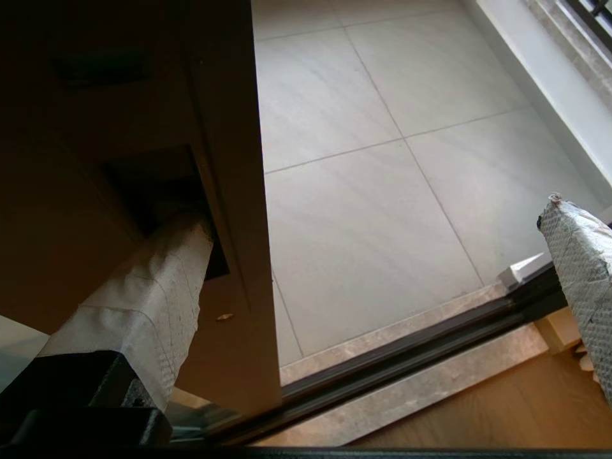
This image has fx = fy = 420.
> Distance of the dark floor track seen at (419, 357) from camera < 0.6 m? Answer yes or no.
no
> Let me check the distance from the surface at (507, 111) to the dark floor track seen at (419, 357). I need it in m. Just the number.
1.07
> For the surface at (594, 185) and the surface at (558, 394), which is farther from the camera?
surface at (594, 185)
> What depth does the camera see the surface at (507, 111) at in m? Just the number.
1.59
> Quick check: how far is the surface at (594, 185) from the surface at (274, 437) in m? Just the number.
1.40
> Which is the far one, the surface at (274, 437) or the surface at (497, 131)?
surface at (497, 131)
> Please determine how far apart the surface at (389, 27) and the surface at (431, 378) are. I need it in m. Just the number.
1.43
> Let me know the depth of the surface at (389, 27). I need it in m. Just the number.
1.75
